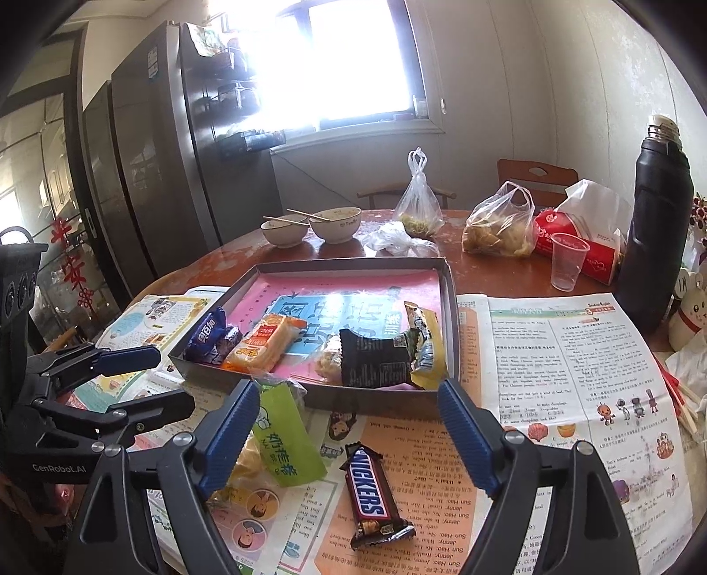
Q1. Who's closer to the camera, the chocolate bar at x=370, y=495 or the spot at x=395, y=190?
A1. the chocolate bar at x=370, y=495

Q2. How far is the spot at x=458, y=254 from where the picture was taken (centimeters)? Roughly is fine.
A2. 46 centimeters

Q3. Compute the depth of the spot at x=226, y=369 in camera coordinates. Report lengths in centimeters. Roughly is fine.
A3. 25 centimeters

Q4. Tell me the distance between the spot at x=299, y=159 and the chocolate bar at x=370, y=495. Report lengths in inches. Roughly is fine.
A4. 59 inches

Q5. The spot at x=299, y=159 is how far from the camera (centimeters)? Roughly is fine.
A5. 128 centimeters

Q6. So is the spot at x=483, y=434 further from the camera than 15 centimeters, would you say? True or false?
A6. false

